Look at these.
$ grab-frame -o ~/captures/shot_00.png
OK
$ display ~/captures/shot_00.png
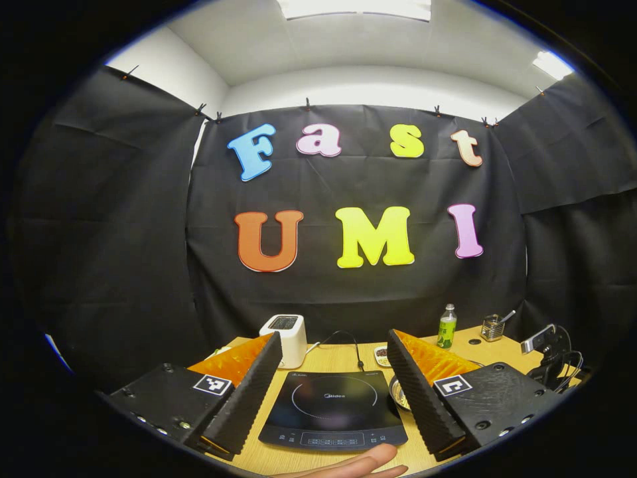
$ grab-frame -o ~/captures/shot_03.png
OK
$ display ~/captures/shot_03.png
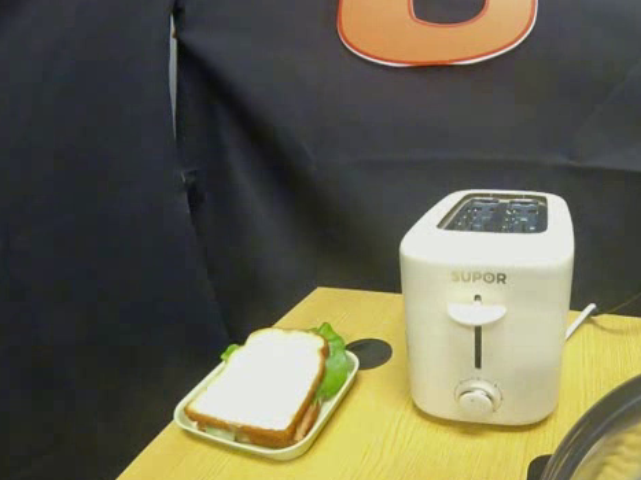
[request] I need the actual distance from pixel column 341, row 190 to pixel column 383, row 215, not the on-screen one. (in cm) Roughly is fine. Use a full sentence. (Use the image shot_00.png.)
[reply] Measured in 3D, the distance from pixel column 341, row 190 to pixel column 383, row 215 is 24cm.
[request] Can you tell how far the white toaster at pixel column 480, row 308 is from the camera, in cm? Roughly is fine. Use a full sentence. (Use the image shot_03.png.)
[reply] The distance between the lens and the white toaster at pixel column 480, row 308 is 25cm.
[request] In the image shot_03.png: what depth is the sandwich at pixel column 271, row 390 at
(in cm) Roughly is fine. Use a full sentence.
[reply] The sandwich at pixel column 271, row 390 sits 33cm from the camera.
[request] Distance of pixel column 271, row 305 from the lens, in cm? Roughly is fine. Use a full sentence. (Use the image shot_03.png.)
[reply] Pixel column 271, row 305 has a depth from the camera of 71cm.
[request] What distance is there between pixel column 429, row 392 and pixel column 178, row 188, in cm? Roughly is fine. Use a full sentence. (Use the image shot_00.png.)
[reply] Pixel column 178, row 188 lies at a distance from pixel column 429, row 392 of about 116cm.
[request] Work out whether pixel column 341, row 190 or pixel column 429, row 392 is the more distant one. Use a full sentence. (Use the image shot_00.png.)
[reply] Of pixel column 341, row 190 and pixel column 429, row 392, the more remote from the camera is pixel column 341, row 190.
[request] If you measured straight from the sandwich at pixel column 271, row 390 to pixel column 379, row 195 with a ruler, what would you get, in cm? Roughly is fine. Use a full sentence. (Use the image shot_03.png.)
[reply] The straight-line distance between the sandwich at pixel column 271, row 390 and pixel column 379, row 195 is 36cm.
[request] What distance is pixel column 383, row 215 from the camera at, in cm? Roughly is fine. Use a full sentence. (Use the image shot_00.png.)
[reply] In camera coordinates, pixel column 383, row 215 has a depth of 93cm.
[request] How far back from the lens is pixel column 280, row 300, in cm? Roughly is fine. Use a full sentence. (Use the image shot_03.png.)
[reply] Along the camera's viewing axis, pixel column 280, row 300 is 71cm out.
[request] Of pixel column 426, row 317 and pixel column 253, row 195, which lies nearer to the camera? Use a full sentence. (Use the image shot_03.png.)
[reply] Of pixel column 426, row 317 and pixel column 253, row 195, the lower depth value goes to pixel column 426, row 317.
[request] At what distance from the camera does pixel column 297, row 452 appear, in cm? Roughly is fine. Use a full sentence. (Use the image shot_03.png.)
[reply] Seen from the camera, pixel column 297, row 452 lies at a depth of 29cm.
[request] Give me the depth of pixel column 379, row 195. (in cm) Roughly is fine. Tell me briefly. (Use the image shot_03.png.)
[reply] Measured from the camera, pixel column 379, row 195 is 60cm away.
